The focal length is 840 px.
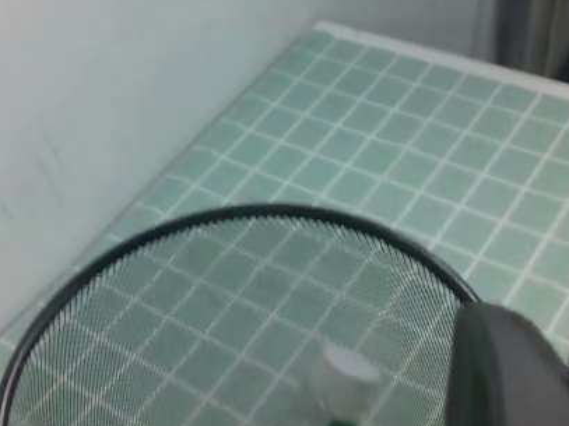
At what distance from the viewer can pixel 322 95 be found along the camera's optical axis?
900 mm

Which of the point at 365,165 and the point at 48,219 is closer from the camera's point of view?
the point at 48,219

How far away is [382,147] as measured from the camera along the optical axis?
2.753 feet

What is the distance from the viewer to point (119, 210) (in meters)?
0.787

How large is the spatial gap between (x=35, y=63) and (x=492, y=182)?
42.2 centimetres

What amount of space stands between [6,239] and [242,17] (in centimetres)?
33.2

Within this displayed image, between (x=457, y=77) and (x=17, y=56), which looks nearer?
(x=17, y=56)

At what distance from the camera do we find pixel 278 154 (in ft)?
2.782

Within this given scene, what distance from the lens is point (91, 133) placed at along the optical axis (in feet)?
2.355

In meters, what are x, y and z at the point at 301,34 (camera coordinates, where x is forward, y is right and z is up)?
(0.962, 0.019, 0.205)

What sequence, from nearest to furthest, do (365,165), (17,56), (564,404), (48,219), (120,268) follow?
(564,404), (120,268), (17,56), (48,219), (365,165)

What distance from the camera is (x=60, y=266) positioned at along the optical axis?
0.745 meters

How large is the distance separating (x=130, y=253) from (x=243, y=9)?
44.5cm

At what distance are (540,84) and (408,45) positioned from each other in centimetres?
14.7

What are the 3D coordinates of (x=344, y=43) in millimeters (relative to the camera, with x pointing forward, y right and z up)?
(953, 67, 191)

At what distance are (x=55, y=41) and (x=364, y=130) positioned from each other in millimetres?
340

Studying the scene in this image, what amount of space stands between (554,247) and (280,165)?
262 millimetres

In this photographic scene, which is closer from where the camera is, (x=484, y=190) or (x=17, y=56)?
(x=17, y=56)

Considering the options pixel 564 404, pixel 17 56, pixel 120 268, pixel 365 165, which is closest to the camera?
pixel 564 404

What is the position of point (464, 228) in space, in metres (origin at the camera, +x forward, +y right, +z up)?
(0.761, 0.158, -0.013)

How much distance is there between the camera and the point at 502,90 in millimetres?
873

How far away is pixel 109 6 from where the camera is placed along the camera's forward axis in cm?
67.8

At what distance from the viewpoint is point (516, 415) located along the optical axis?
82 mm
